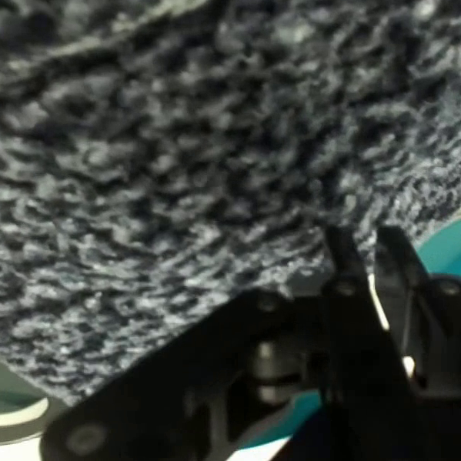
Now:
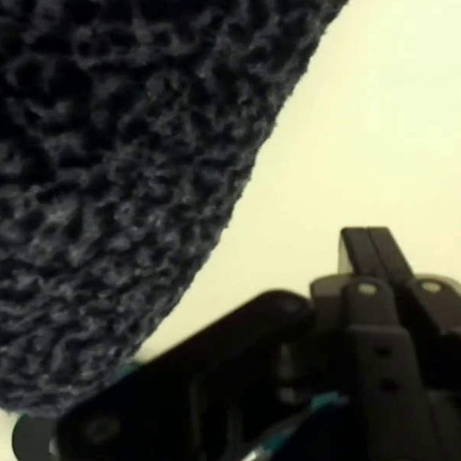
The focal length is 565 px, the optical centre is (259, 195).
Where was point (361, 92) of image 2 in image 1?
out of view
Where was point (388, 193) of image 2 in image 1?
hidden
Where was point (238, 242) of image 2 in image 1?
hidden
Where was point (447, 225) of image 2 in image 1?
hidden
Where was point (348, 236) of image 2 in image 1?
moved
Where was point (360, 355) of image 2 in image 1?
on the gripper
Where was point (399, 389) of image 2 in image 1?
on the gripper
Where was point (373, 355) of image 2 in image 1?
on the gripper
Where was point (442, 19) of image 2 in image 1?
out of view
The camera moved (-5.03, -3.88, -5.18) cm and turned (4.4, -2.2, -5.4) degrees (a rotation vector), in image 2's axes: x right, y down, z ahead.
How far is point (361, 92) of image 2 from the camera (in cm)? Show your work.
Same point in image 1: out of view, so can't triangulate
Estimated depth ≈ 32.4 cm
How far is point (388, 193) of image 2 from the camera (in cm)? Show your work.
Same point in image 1: hidden, so can't triangulate
Estimated depth ≈ 36.8 cm
